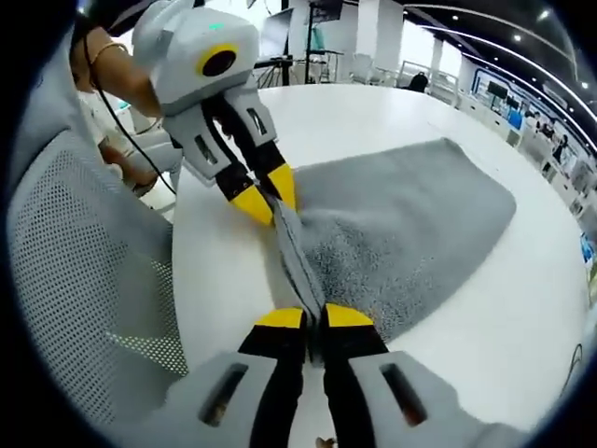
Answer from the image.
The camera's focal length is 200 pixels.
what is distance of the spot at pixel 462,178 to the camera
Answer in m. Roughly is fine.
About 0.21 m.
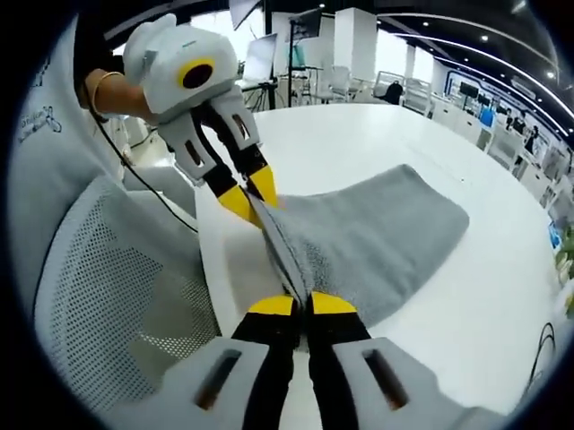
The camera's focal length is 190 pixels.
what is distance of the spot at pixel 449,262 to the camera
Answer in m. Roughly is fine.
About 0.20 m.
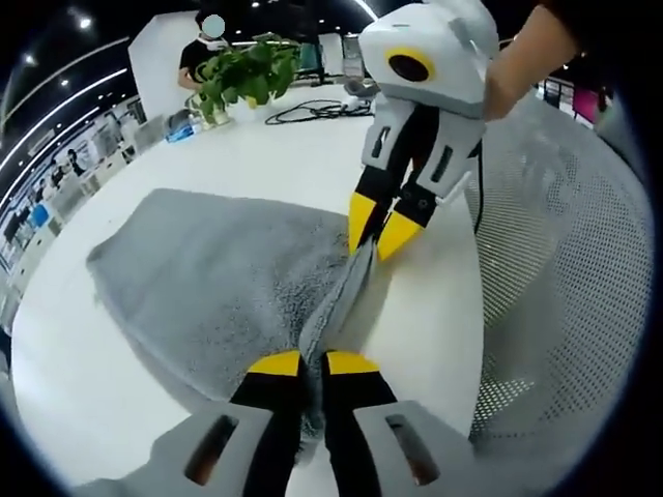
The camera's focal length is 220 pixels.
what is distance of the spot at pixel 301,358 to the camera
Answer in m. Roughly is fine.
About 0.10 m.
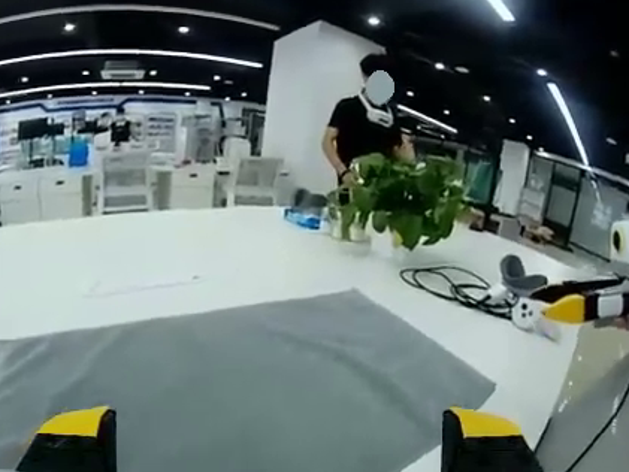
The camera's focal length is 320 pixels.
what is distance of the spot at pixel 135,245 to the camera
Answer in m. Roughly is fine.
About 0.69 m.
